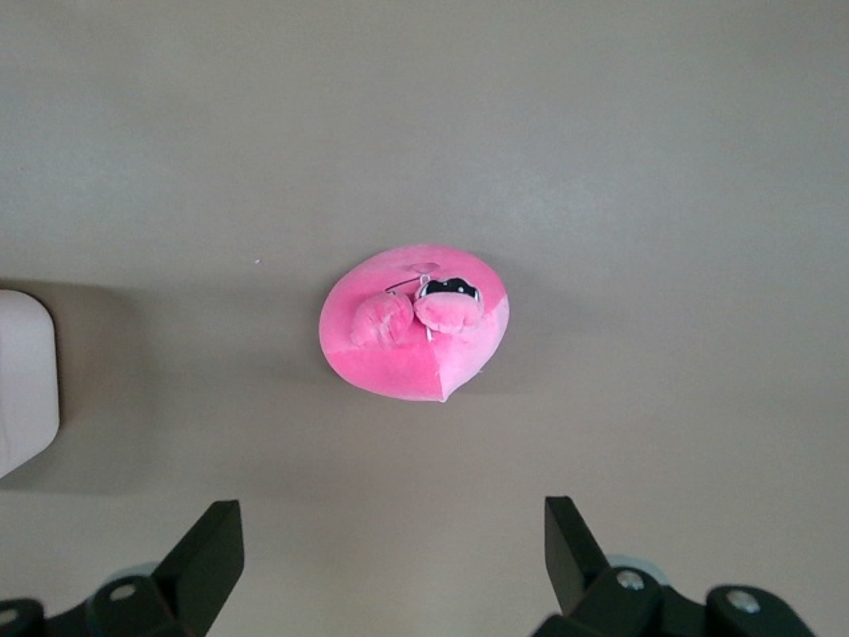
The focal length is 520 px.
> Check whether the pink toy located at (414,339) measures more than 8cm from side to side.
yes
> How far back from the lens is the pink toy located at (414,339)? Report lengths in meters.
0.446m
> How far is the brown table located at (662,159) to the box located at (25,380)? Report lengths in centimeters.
69.5cm
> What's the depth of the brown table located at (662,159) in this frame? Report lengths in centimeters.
53.6cm
